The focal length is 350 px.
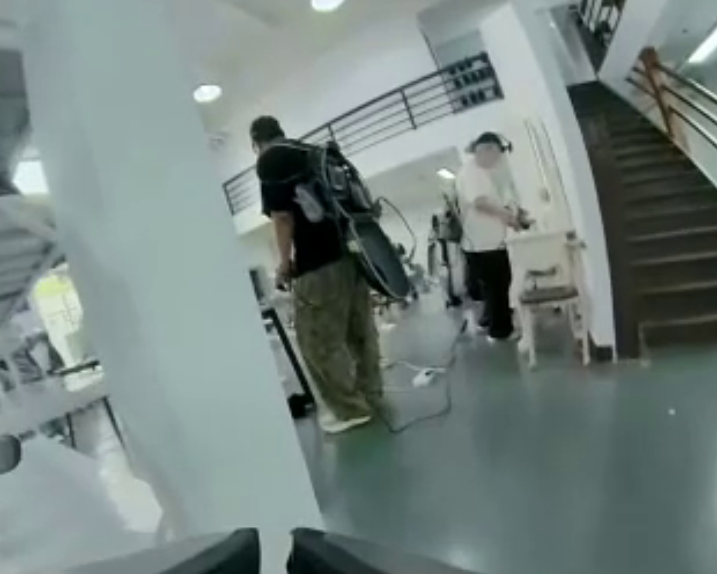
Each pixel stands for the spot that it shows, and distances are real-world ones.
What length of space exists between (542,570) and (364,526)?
1.814 feet

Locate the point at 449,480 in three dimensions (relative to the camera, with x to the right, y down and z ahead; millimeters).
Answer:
(363, 692, 1176)

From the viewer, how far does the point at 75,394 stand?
0.508 meters

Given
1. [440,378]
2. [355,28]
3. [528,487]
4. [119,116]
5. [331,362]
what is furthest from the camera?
[355,28]

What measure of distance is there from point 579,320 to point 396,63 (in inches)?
231.20

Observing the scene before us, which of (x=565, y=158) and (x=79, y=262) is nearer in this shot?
(x=79, y=262)

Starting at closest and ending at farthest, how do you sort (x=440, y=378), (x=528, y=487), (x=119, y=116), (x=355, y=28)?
(x=119, y=116), (x=528, y=487), (x=440, y=378), (x=355, y=28)

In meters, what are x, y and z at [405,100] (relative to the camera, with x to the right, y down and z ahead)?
(0.944, -3.376, 6.250)

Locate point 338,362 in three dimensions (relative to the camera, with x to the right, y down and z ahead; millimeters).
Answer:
(-95, 388, 1786)

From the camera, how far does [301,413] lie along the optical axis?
2159 millimetres

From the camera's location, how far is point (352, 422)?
1.799 m

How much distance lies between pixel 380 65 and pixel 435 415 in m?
6.592

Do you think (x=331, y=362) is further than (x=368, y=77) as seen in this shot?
No

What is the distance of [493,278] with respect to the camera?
9.644 feet

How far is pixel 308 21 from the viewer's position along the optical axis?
6240 millimetres

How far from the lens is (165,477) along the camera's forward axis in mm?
502

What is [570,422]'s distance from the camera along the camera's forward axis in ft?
4.553

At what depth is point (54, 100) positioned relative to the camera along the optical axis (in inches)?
17.33

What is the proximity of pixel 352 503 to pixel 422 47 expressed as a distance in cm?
723.7

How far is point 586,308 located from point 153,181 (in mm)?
2376

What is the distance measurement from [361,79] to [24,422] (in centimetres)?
732.9

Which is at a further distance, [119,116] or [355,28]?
[355,28]

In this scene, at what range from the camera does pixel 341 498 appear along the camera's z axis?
1164mm
